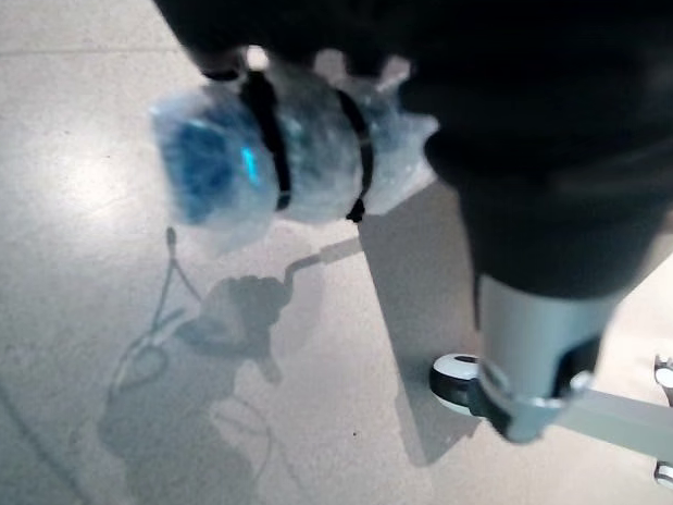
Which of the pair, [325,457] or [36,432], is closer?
[36,432]

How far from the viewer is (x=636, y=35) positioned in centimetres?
8.5

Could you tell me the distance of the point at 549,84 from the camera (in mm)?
98

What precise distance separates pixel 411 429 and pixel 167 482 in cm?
33.1

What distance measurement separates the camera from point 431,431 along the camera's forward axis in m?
0.518

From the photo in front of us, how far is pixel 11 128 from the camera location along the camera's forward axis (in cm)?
32.6

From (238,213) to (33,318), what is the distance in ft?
0.890

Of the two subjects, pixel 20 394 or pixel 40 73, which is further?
pixel 40 73

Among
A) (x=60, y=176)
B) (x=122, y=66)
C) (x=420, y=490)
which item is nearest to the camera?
(x=60, y=176)

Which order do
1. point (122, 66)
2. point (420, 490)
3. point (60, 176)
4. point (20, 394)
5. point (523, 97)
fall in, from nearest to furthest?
point (523, 97), point (20, 394), point (60, 176), point (122, 66), point (420, 490)

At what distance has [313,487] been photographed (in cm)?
41.5

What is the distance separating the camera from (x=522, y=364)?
18.3 centimetres

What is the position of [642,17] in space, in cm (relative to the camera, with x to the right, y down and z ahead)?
(7.4, -5.7, 8.2)

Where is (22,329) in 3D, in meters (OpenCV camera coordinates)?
(-0.284, 0.070, 0.307)

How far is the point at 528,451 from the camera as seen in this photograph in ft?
2.060

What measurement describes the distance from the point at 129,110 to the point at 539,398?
45.5cm

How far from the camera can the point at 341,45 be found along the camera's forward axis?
0.508 feet

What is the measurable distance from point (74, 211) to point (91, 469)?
24.8cm

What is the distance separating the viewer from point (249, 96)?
0.595ft

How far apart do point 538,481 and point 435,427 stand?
31.2 cm

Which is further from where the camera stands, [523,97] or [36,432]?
[36,432]

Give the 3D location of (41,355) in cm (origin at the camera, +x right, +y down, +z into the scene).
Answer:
(-27.0, 9.5, 31.0)

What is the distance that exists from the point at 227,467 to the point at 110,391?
0.492 feet
